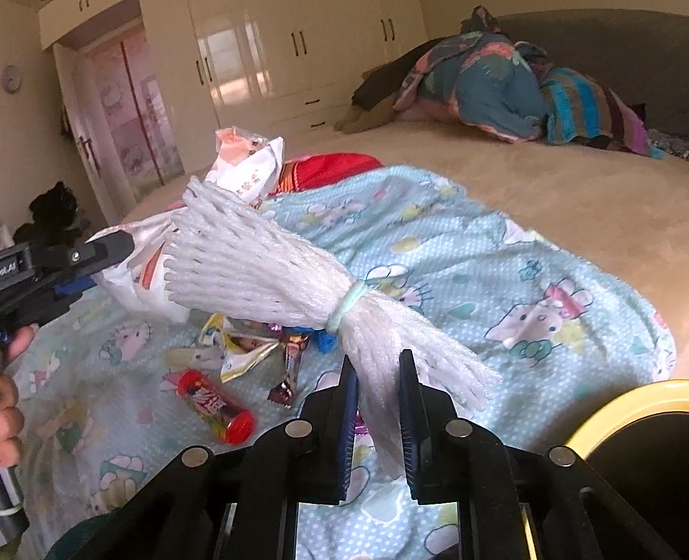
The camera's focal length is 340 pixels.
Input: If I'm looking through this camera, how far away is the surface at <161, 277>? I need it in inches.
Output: 7.1 inches
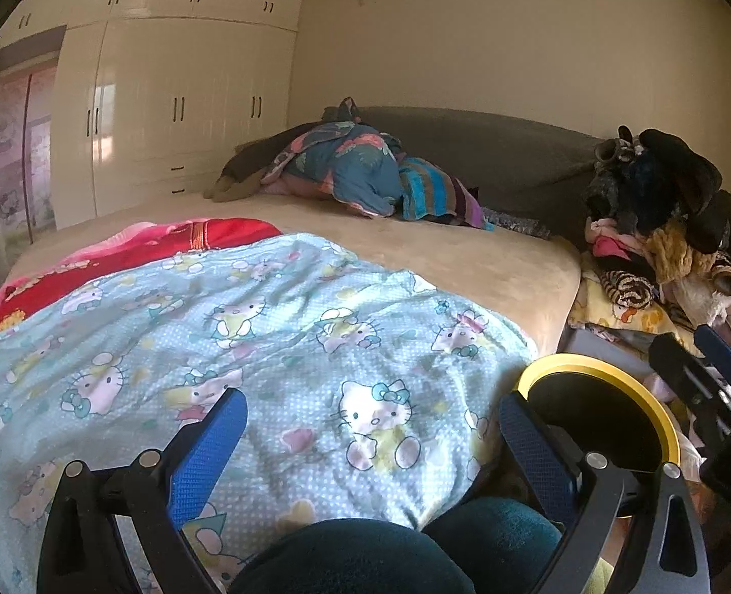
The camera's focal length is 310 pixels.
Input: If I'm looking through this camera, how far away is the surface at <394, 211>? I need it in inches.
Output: 49.9 inches
